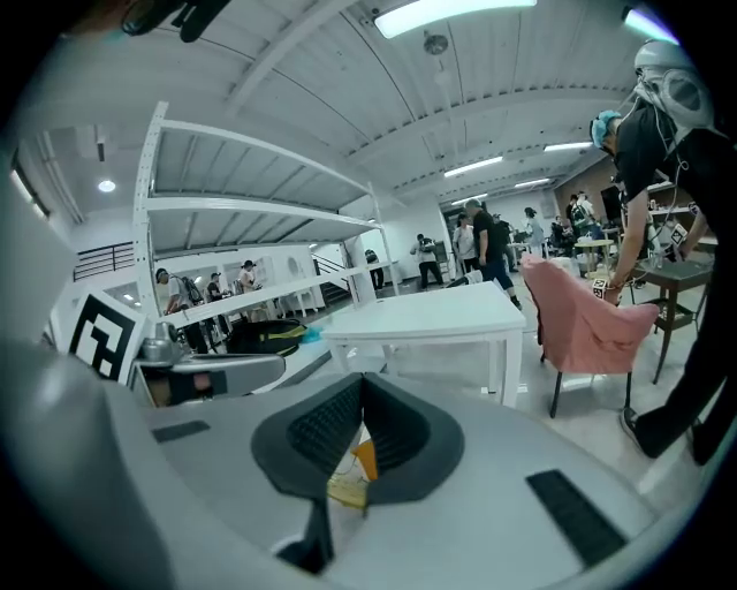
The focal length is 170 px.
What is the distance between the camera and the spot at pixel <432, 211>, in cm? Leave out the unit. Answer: 467.6
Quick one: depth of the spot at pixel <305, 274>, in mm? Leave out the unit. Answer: 4280
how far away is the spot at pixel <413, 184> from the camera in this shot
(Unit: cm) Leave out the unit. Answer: 392.6
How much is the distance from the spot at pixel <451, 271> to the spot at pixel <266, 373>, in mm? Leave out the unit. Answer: 5434
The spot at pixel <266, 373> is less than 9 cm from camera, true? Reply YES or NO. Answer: NO
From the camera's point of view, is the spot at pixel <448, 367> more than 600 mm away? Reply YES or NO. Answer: YES
